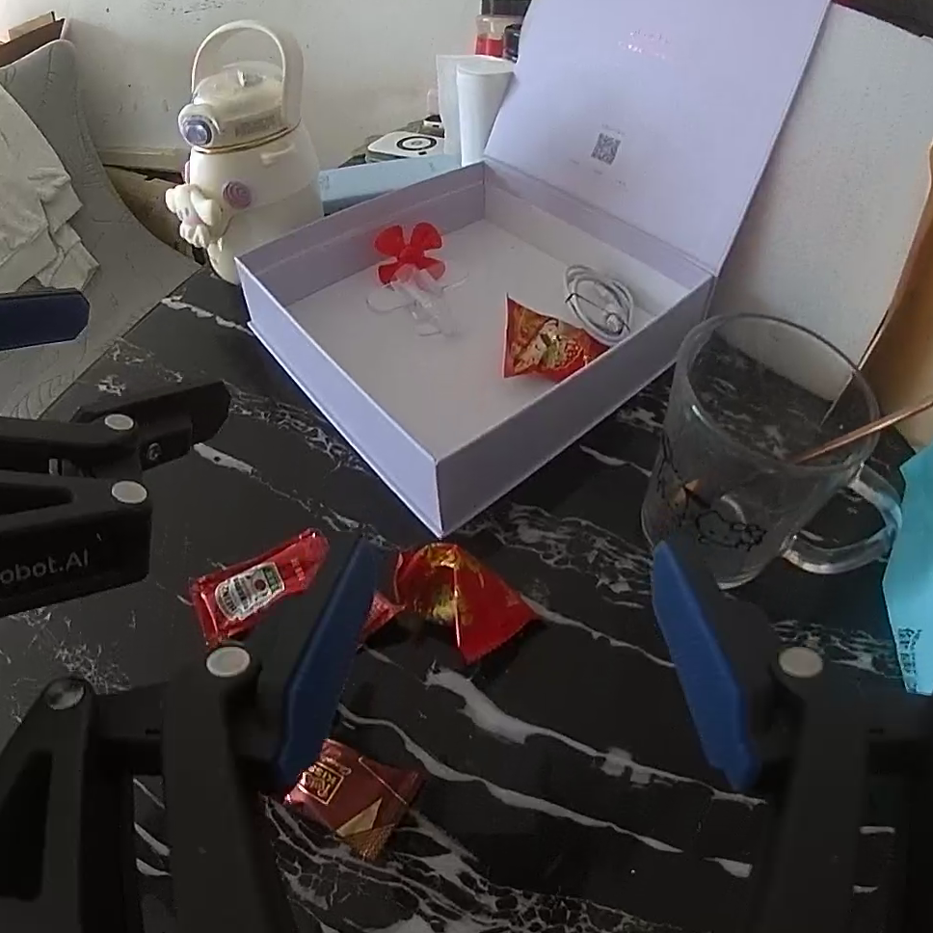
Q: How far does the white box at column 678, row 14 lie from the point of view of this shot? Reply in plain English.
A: The white box at column 678, row 14 sits about 33.2 cm away.
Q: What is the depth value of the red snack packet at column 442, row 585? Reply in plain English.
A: The depth is 24.0 cm.
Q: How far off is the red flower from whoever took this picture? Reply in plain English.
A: I'd say 41.4 cm.
